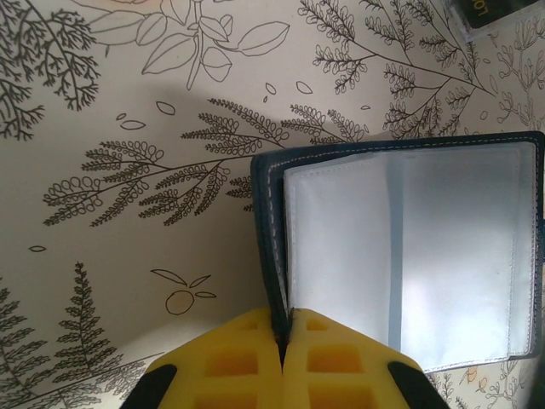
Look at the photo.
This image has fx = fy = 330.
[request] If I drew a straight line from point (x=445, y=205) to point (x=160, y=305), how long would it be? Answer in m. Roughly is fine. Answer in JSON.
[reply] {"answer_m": 0.11}
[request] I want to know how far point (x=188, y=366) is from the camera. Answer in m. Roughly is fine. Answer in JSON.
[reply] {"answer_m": 0.06}
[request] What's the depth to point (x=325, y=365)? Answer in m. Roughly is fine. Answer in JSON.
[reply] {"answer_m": 0.07}
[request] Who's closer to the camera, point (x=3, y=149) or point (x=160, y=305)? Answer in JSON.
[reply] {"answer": "point (x=3, y=149)"}
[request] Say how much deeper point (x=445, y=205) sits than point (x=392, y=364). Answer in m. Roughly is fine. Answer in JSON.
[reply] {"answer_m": 0.07}
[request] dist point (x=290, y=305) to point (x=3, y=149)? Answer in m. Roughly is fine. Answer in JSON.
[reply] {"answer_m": 0.08}
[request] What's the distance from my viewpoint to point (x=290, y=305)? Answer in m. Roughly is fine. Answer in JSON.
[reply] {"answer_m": 0.09}
